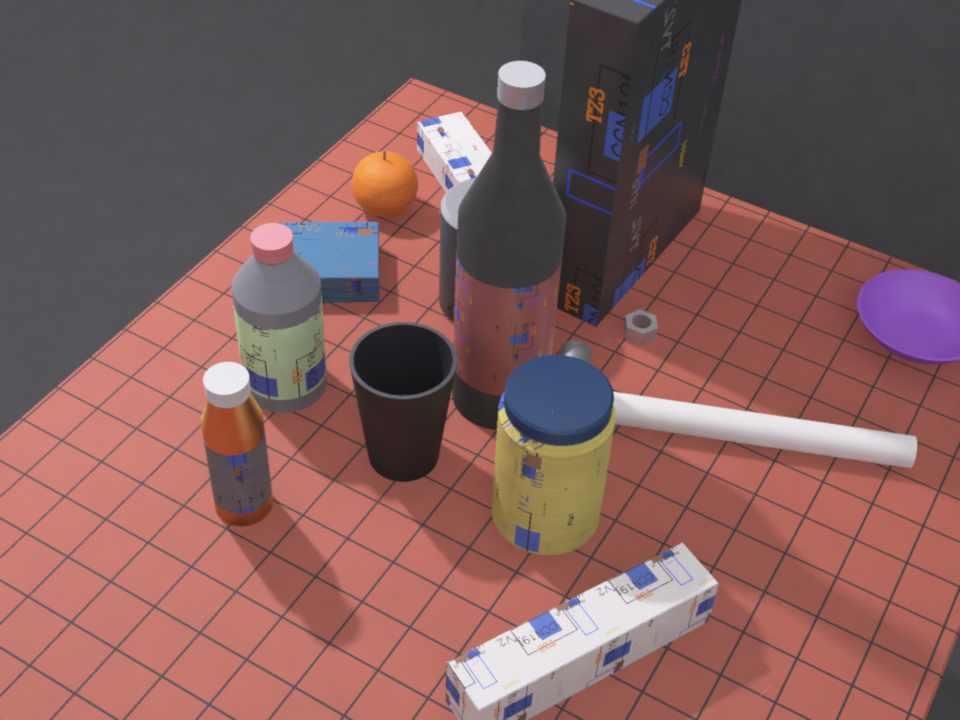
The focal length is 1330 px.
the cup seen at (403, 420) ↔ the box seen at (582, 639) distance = 20 centimetres
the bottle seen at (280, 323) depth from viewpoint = 97 centimetres
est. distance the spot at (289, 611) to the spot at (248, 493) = 9 centimetres
